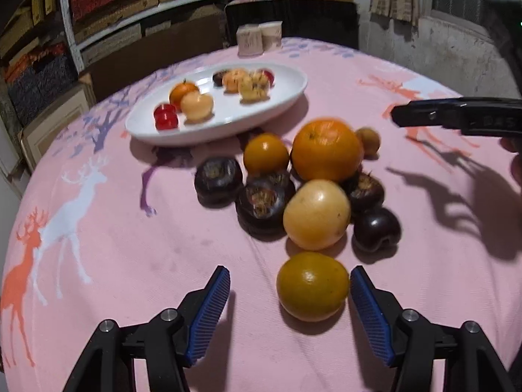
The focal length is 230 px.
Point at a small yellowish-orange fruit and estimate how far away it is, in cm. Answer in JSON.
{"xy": [312, 286], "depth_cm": 10.0}
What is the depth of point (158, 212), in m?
0.174
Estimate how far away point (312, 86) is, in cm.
32.4
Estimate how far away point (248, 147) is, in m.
0.174
